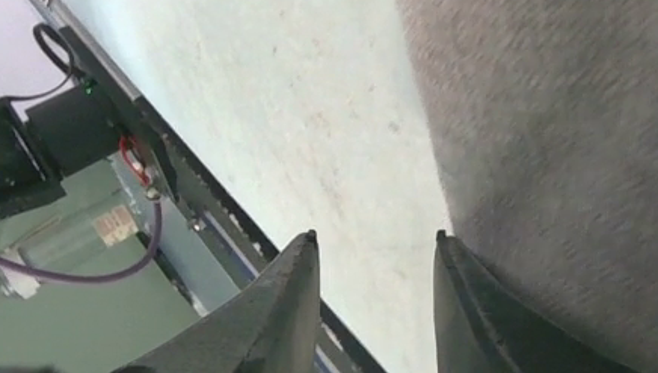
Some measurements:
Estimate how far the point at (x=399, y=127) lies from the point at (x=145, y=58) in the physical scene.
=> 264 mm
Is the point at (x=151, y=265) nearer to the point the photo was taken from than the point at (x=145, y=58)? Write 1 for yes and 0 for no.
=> 0
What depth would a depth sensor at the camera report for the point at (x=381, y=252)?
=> 226 mm
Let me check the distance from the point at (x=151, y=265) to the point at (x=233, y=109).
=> 886 mm
